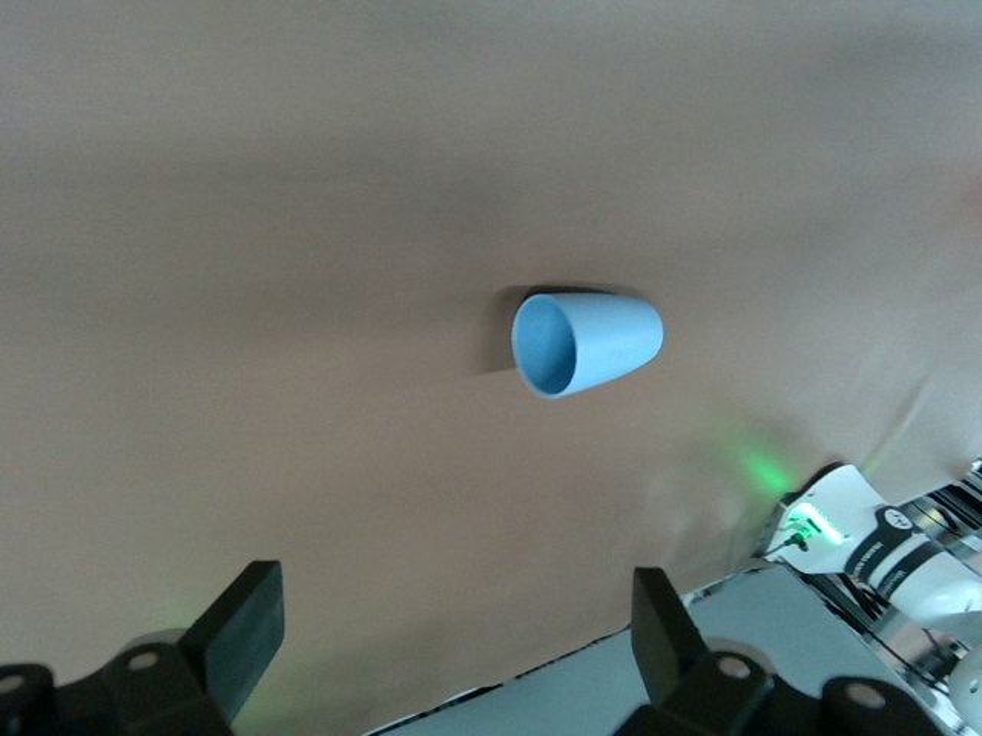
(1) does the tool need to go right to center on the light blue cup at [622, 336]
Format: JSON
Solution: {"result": true}
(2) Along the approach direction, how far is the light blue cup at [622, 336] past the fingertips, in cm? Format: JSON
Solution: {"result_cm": 29.1}
